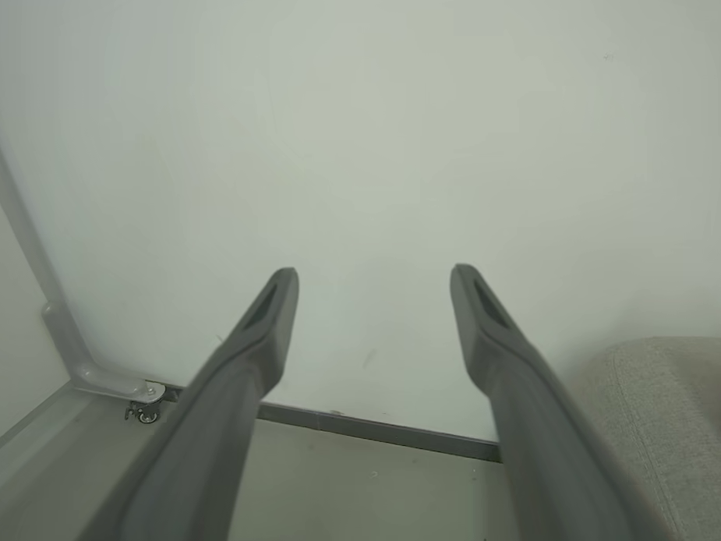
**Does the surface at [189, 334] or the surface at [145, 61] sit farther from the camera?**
surface at [189, 334]

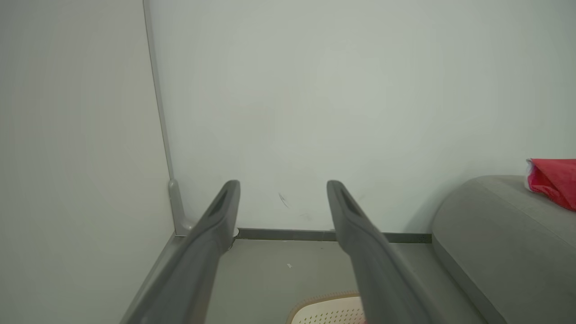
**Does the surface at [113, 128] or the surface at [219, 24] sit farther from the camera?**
surface at [219, 24]

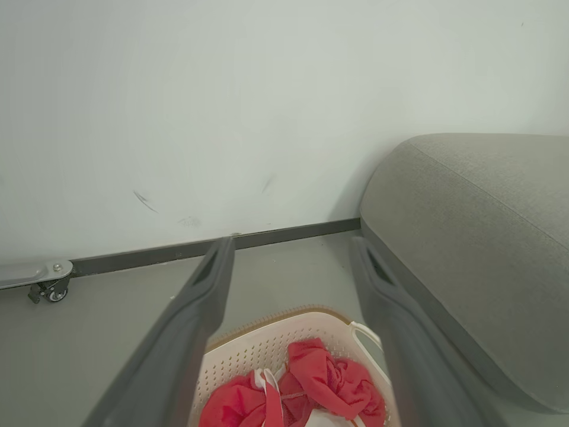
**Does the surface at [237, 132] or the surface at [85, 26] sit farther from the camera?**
surface at [237, 132]

